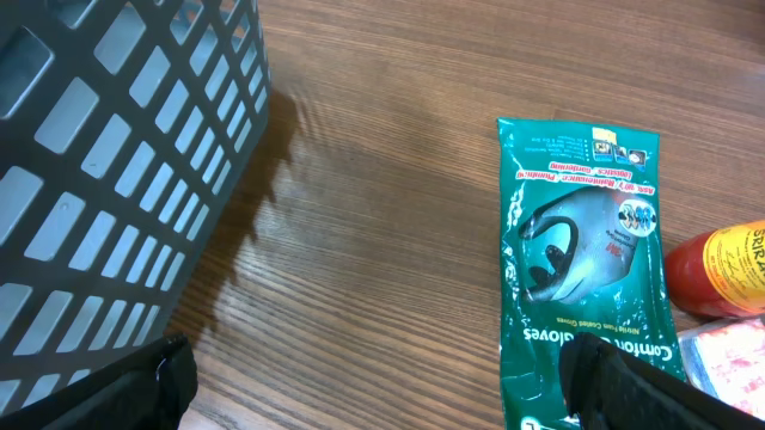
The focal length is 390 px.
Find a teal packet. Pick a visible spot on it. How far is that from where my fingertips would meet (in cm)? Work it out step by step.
Where the fingertips would meet: pixel (379, 353), depth ≈ 9.5 cm
Teal packet: pixel (582, 264), depth ≈ 29.7 cm
Forward = object depth − fingertip depth = 29.7 − 9.5 = 20.2 cm
Right of the fingertips ≈ 15.4 cm
Down from the fingertips ≈ 0.3 cm
Distance = √(forward² + right² + down²) = √(20.2² + 15.4² + 0.3²) = 25.4 cm
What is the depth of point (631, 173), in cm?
32.1
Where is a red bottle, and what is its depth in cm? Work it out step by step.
Location: (715, 264)
Edges: (714, 232), (714, 315)
Apparent span = 315 − 232 = 83 px
Actual span ≈ 6.1 cm
Distance = focal length × actual span ÷ apparent span = 390 × 6.1 ÷ 83 = 28.7 cm
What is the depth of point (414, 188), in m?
0.334
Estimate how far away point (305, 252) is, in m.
0.314
